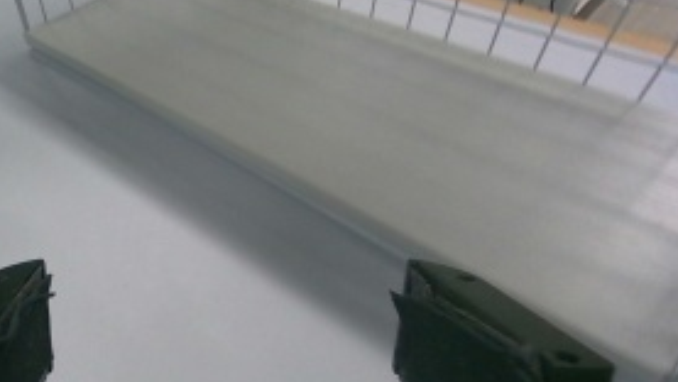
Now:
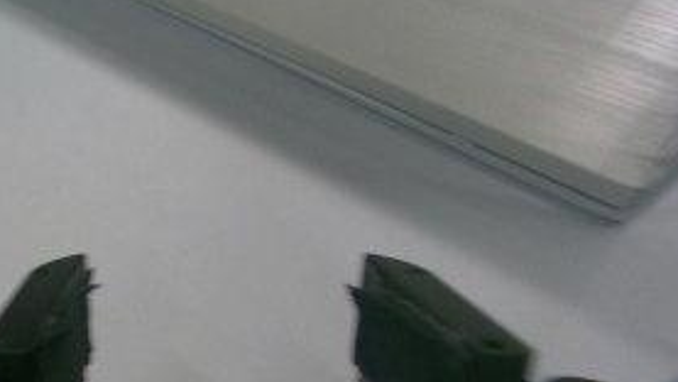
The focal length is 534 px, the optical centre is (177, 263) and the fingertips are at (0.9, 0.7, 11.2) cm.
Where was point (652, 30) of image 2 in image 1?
[675, 200]
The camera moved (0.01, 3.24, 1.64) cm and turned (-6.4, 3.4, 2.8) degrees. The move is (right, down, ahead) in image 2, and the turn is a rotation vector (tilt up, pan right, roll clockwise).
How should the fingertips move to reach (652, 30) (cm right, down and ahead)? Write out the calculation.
In image 1: (675, 200)
Lens distortion: small
With the camera's turn undone = (675, 200) rotated by (6.4, -3.4, -2.8) degrees = (624, 120)
Shift in y = 120 - 30 = 90 px
Pixels from centre = 120 - 263 = -143 px
Depth = (focal length × move down - pixels from centre × move ahead) / shift = (534 × 3.24 - (-143) × 1.64) / 90 = (1730.16 - (-234.52)) / 90 = 1964.68 / 90 = 21.8 cm
Right of the camera = (x - centre x) × depth / focal length = (652 - 177) × 21.8 / 534 = 19.4 cm
Down from the camera = (y - centre y) × depth / focal length = (30 - 263) × 21.8 / 534 = -9.5 cm
Offset = (right, down, depth) - fingertips = (19.4, -9.5, 21.8) - (0.9, 0.7, 11.2) = (18.5, -10.2, 10.6) cm
Would closing now pinch that exact spot? no
